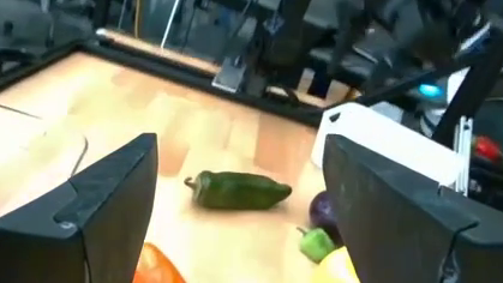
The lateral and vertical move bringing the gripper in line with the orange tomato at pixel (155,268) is 5 cm left and 20 cm down.
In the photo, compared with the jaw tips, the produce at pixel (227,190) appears lower.
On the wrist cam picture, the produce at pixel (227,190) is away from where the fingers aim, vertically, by 22 cm down.
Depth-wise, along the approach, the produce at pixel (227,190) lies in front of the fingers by 29 cm.
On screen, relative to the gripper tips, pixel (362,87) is higher.
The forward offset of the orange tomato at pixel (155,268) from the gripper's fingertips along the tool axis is 16 cm.
